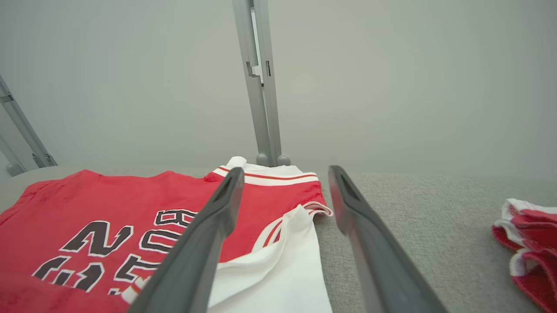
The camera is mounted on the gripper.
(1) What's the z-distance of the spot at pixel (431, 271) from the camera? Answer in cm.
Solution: 17.2 cm
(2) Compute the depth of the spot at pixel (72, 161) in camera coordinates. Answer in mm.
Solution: 891 mm
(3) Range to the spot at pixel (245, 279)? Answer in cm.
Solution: 15.6 cm
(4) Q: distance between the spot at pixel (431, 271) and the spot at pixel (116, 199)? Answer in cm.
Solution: 37.7 cm
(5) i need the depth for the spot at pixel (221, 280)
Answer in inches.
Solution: 6.1 in
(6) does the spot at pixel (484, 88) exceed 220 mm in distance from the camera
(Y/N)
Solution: Y
